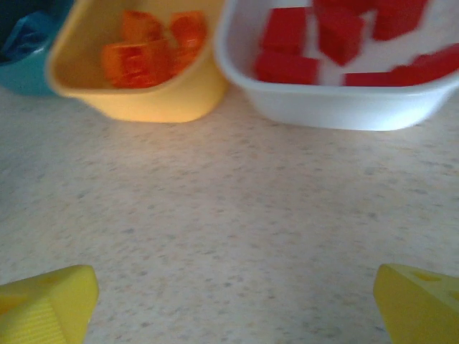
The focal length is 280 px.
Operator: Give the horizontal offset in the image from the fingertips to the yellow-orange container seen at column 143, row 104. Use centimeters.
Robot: left by 6.9
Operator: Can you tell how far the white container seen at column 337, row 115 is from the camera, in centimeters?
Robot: 18.4
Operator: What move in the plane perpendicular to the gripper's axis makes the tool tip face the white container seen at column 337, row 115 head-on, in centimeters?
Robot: right by 6.8, up by 2.6
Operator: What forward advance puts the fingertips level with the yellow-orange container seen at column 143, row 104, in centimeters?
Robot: 15.1
